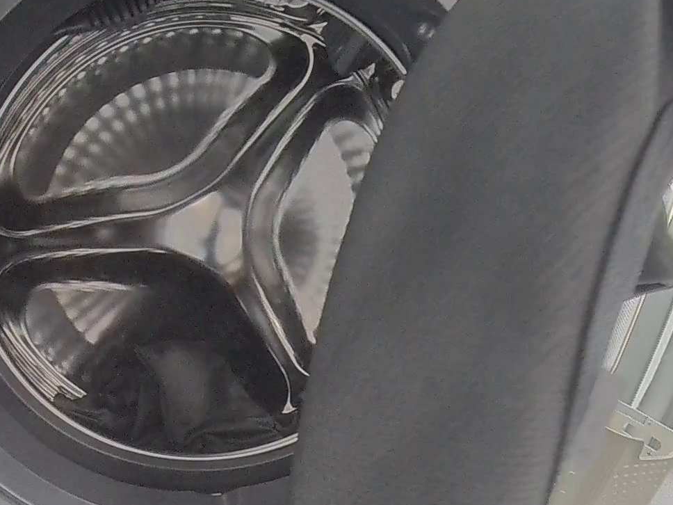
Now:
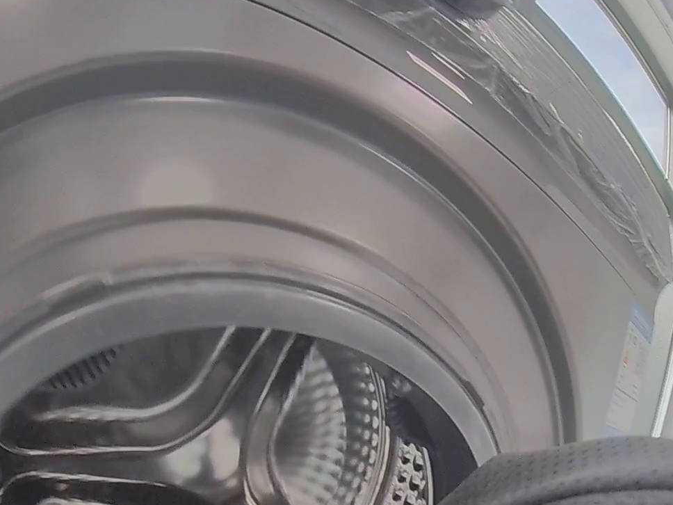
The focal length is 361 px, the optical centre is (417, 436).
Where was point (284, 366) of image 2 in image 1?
[290, 146]
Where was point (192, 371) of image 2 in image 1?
[197, 139]
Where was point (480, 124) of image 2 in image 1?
out of view
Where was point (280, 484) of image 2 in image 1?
[283, 269]
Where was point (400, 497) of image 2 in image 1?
hidden
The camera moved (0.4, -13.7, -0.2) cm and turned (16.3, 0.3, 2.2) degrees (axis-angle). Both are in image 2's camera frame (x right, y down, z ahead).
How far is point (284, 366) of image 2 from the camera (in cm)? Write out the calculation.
Match in image 1: (290, 146)
Lens distortion: too large to triangulate
Depth by eye ~ 40.4 cm
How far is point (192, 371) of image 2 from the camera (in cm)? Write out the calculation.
Match in image 1: (197, 139)
Lens distortion: too large to triangulate
Depth by eye ~ 34.5 cm
